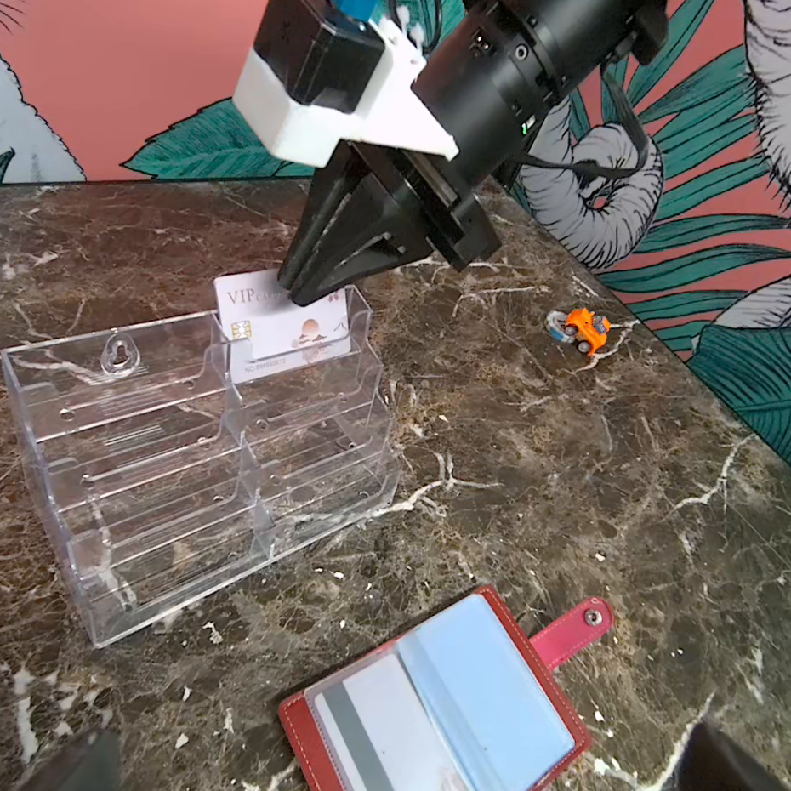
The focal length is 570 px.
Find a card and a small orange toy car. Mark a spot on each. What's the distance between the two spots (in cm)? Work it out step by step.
Card: at (283, 335), depth ≈ 34.2 cm
Small orange toy car: at (577, 328), depth ≈ 59.7 cm
Offset across the image ≈ 26.1 cm
Depth offset = 59.7 − 34.2 = 25.5 cm
Total distance = √(offset across the image² + depth offset²) = √(26.1² + 25.5²) = 36.5 cm
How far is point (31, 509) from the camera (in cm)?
31.6
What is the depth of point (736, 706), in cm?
39.8
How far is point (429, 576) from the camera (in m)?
0.378
